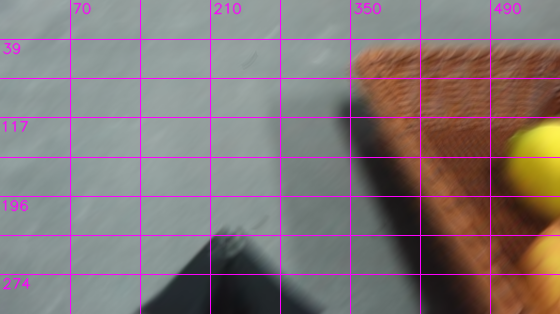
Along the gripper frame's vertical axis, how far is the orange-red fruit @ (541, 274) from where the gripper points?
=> down by 0.051m
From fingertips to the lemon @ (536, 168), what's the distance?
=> 0.224m
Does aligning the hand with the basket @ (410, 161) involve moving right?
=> yes
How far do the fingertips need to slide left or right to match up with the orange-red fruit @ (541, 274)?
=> right by 0.135m
